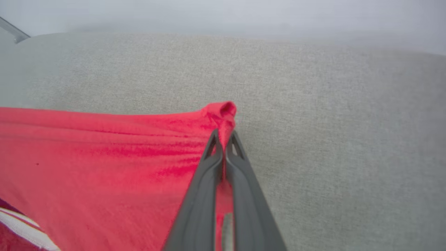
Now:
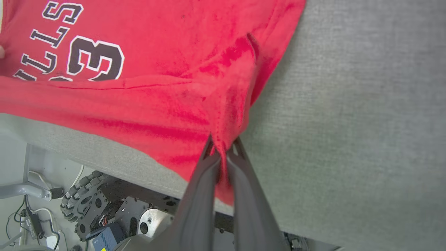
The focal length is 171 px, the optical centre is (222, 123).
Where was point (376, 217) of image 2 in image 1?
out of view
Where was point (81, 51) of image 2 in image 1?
out of view
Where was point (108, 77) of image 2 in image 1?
out of view
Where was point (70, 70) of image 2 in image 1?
out of view
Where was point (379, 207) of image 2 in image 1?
out of view
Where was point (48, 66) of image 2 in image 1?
out of view
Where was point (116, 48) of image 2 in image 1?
out of view
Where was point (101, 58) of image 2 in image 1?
out of view
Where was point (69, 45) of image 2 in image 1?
out of view
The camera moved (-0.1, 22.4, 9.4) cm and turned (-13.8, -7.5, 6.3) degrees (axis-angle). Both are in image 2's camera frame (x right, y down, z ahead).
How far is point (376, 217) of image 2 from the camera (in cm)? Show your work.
Same point in image 1: out of view, so can't triangulate
Estimated depth ≈ 10.1 cm
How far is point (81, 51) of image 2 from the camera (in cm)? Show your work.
Same point in image 1: out of view, so can't triangulate
Estimated depth ≈ 17.1 cm
